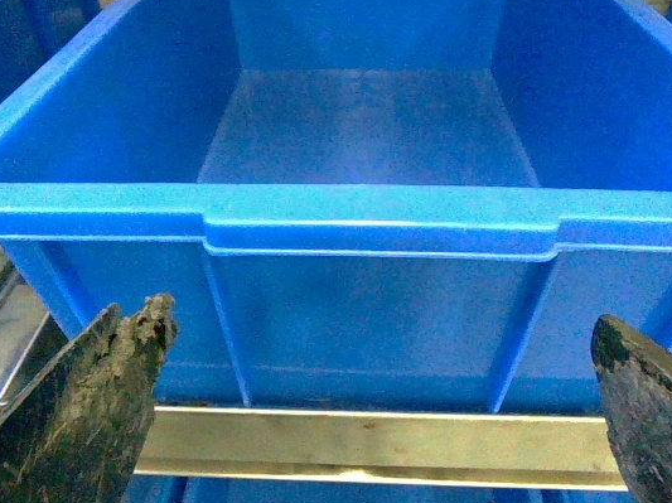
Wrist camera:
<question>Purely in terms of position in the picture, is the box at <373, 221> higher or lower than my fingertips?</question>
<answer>The box at <373, 221> is higher in the picture.</answer>
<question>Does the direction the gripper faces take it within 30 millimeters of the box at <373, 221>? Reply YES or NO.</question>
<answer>YES</answer>
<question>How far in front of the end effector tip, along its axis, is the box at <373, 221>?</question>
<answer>61 millimeters ahead.</answer>
